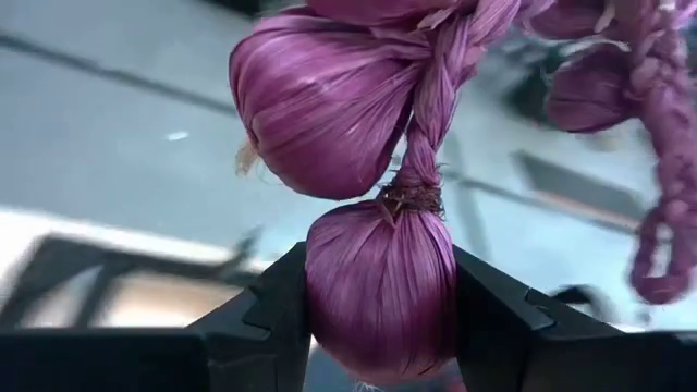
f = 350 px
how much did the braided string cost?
i can't tell its price from a photo.
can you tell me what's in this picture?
a black gripper is holding a purple bulb, which looks like an onion or garlic, at the end of a braided string of them, with a blurry room behind.
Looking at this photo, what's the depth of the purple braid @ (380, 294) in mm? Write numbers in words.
eighty-two millimetres
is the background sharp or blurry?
pretty blurry
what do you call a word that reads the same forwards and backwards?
a palindrome
